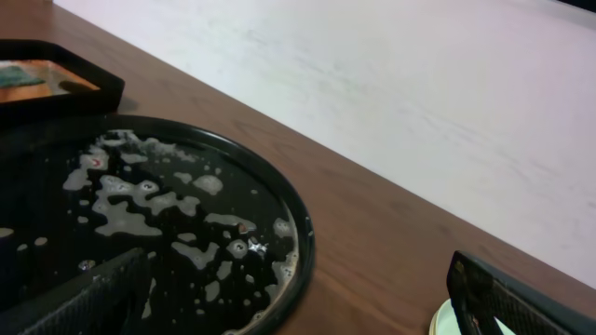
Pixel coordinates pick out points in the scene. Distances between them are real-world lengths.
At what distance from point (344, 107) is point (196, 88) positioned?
326mm

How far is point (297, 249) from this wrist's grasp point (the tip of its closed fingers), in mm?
261

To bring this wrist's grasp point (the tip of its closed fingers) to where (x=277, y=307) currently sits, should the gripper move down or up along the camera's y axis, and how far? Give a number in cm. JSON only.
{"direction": "down", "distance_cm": 9.5}

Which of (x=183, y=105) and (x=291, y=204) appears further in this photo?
(x=183, y=105)

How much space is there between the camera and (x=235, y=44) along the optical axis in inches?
25.85

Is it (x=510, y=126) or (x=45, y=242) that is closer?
(x=45, y=242)

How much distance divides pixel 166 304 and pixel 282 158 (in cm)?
32.8

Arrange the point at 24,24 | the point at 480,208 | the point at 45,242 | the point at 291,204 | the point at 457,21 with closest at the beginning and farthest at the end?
1. the point at 45,242
2. the point at 291,204
3. the point at 457,21
4. the point at 480,208
5. the point at 24,24

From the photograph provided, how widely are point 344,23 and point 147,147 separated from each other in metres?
0.404

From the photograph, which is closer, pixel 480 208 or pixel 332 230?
pixel 332 230

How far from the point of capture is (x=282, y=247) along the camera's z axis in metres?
0.345

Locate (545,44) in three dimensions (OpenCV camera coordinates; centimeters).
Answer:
(37.8, -18.4, 45.2)

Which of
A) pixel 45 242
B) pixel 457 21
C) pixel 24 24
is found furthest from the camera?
pixel 24 24

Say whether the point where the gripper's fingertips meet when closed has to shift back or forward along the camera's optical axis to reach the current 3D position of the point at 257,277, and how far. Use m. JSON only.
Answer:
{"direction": "forward", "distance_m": 0.204}

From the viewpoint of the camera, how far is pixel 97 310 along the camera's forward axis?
7.5 cm

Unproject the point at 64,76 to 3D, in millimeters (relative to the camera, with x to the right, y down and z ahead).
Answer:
(-377, -146, 488)

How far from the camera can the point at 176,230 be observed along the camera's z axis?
1.028 feet

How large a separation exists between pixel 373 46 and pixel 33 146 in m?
0.526

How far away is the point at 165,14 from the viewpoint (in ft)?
2.315

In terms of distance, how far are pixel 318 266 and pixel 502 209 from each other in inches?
15.91

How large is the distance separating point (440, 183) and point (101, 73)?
0.624m

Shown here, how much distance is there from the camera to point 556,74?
1.499ft

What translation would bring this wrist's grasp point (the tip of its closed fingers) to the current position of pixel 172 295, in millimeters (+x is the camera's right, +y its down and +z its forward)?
(-103, 75, 159)

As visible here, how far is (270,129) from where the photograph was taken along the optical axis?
622 millimetres

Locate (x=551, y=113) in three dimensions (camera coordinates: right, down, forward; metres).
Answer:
(0.406, -0.084, 0.473)

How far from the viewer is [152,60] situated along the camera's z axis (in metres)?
0.721

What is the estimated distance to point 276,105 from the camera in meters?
0.663
